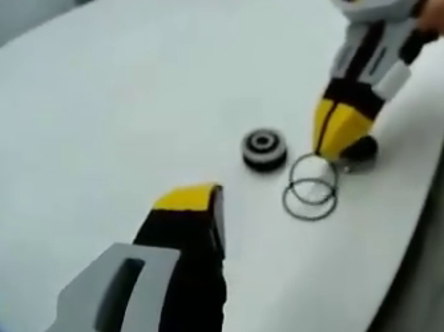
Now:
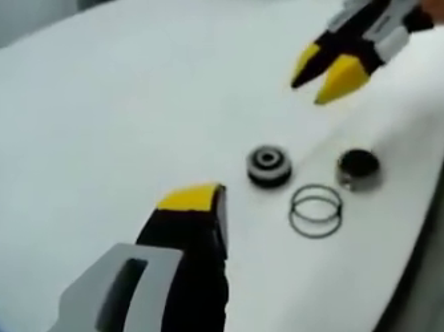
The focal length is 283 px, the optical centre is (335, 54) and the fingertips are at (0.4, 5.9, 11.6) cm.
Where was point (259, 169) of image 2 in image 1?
[254, 152]
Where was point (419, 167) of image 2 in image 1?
[417, 151]
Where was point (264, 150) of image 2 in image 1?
[259, 133]
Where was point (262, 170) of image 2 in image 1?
[257, 154]
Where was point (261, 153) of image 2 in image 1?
[255, 136]
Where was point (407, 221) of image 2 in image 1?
[406, 205]
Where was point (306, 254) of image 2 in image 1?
[301, 237]
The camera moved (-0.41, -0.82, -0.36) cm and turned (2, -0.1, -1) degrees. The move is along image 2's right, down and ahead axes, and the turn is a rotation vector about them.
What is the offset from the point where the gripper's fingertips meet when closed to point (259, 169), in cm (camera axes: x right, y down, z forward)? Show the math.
Match in image 1: (254, 152)
Lens distortion: too large to triangulate
Estimated depth ~ 23.2 cm
Right of the camera ~ -6.7 cm
Down from the camera ~ 10.3 cm
From the fingertips = (right, down, depth) - fingertips = (-6.7, 10.3, 23.2) - (0.4, 5.9, 11.6) = (-7.1, 4.4, 11.6) cm
Between the fingers? no
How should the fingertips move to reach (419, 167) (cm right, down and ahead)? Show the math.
Match in image 1: (417, 151)
Lens distortion: too large to triangulate
Estimated depth ~ 26.4 cm
Right of the camera ~ 8.6 cm
Down from the camera ~ 11.6 cm
From the fingertips = (right, down, depth) - fingertips = (8.6, 11.6, 26.4) - (0.4, 5.9, 11.6) = (8.2, 5.7, 14.8) cm
Between the fingers? no
